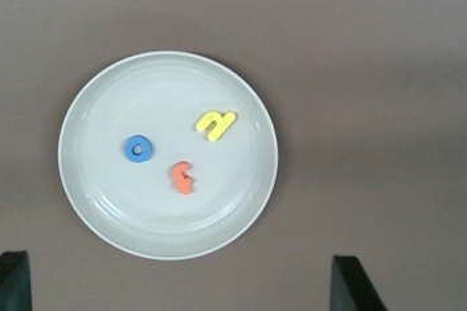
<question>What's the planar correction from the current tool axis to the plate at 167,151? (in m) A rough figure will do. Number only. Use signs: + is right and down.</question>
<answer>[-0.03, 0.04]</answer>
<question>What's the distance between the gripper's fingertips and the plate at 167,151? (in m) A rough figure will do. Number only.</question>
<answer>0.32</answer>
